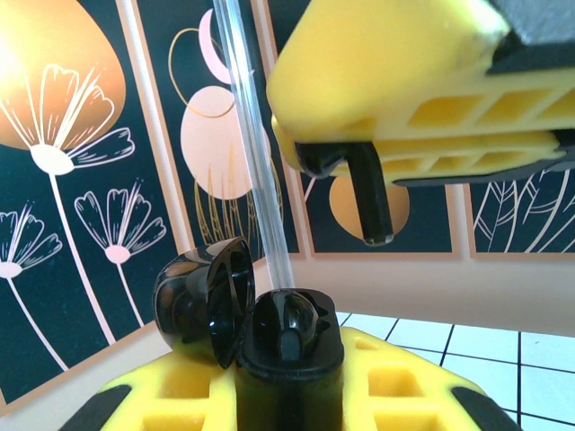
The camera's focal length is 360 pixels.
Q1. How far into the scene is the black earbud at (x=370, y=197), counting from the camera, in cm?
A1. about 7.0cm

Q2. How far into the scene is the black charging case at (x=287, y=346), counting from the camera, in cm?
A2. about 7.1cm

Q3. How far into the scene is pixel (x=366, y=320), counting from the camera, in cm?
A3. about 71.1cm

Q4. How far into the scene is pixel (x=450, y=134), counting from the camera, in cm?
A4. about 6.9cm

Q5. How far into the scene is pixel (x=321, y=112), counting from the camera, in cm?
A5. about 6.2cm

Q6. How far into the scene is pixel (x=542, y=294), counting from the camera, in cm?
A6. about 61.4cm

